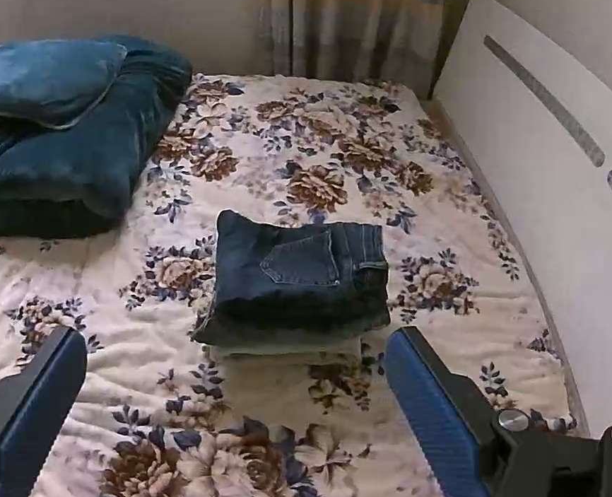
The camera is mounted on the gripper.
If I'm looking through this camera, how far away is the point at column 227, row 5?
Approx. 56.5 inches

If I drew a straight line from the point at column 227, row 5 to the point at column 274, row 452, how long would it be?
Approx. 58.4 inches

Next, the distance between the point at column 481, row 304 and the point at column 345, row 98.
Approx. 33.6 inches

